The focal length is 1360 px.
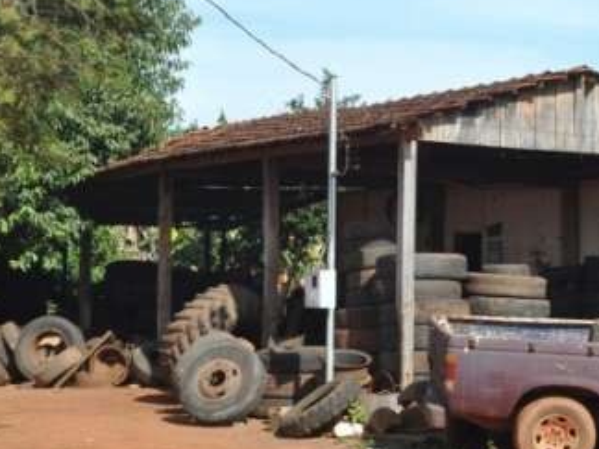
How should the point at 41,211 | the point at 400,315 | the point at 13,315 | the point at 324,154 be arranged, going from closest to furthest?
the point at 400,315
the point at 324,154
the point at 41,211
the point at 13,315

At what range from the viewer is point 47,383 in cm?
2172

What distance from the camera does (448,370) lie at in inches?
488

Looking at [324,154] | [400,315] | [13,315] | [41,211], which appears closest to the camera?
[400,315]

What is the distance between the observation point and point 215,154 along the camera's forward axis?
20869 mm

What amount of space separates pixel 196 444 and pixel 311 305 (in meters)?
2.34

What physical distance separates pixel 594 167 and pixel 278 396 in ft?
22.5

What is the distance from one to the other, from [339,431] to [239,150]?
20.1 ft

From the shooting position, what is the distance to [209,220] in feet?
99.7

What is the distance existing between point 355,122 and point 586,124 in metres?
3.08

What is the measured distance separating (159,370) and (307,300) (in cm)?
549

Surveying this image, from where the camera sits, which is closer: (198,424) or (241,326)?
(198,424)

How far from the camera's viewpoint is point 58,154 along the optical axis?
13.7 m

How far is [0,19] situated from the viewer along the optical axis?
13.1 meters

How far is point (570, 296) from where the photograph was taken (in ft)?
64.1

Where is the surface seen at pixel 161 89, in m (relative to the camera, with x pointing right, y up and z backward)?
(-2.87, 2.82, -28.95)

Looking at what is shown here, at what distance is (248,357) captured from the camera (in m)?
16.6

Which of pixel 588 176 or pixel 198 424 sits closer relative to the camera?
pixel 198 424

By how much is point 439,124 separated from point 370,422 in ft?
12.5

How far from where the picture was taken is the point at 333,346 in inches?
661

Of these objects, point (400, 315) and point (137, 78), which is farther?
point (137, 78)

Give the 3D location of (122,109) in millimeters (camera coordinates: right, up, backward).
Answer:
(-3281, 2133, -25848)

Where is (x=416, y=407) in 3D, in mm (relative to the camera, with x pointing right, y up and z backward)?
(1284, -2007, -14827)
